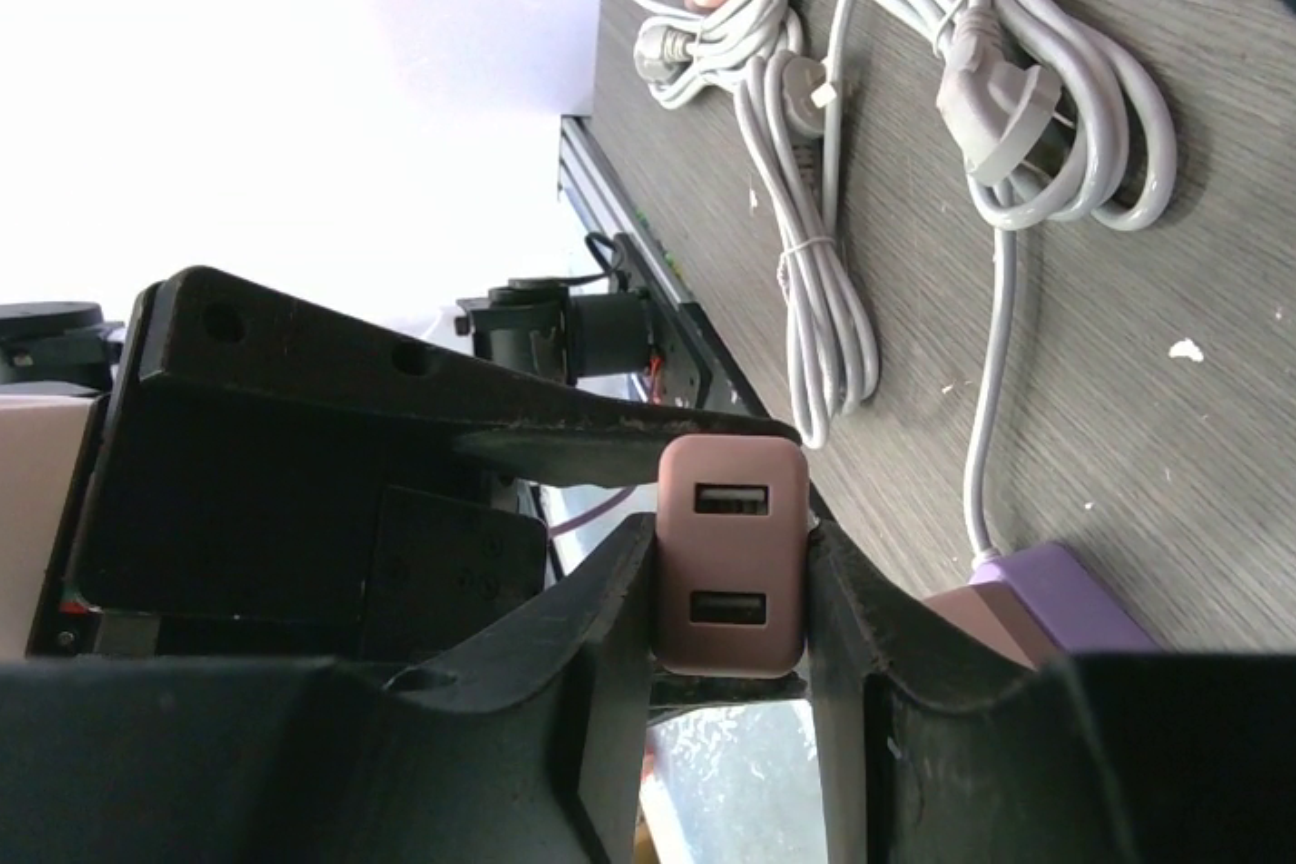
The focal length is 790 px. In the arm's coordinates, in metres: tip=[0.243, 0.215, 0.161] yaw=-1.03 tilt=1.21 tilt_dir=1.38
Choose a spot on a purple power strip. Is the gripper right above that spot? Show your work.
Purple power strip: pixel (1084, 619)
Where the gripper would land: (1223, 452)
Gap right in the picture ≈ -0.030 m
Gap up in the picture ≈ -0.059 m
Picture right, in the arm's axes = (cos(yaw), sin(yaw)) = (cos(-1.03), sin(-1.03)) = (0.515, -0.857)
Picture up, in the arm's axes = (-sin(yaw), cos(yaw)) = (0.857, 0.515)
Move = gap right × picture right + gap up × picture up = -0.030 × (0.515, -0.857) + (-0.059) × (0.857, 0.515) = (-0.066, -0.005) m
New position = tip + move = (0.243, 0.215) + (-0.066, -0.005) = (0.177, 0.210) m
Distance to move = √((-0.066)² + (-0.005)²) = 0.066 m
Lined up (within 0.02 m)? 0.066 ≥ 0.02, so no
